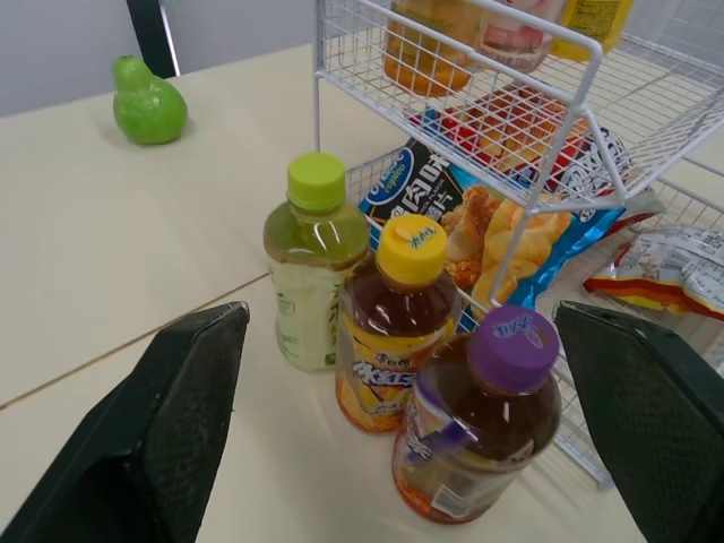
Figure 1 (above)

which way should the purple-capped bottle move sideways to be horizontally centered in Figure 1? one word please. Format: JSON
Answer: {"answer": "left"}
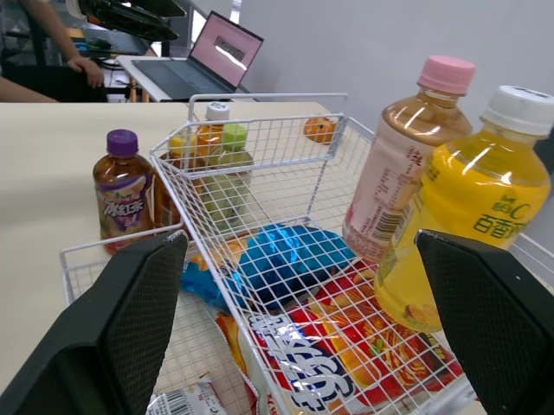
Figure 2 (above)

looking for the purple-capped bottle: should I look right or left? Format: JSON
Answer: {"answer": "left"}
